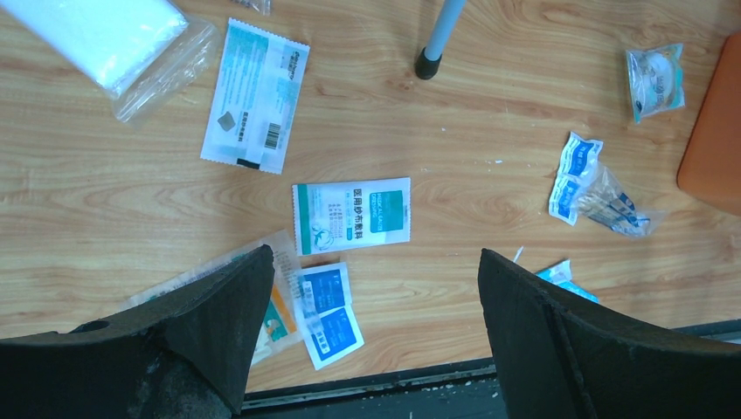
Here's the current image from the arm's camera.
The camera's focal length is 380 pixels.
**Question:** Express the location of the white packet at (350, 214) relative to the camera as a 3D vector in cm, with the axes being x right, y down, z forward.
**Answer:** (-2.3, 0.1, 32.4)

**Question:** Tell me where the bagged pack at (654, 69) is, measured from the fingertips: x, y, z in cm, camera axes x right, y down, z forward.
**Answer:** (30.4, -17.4, 25.8)

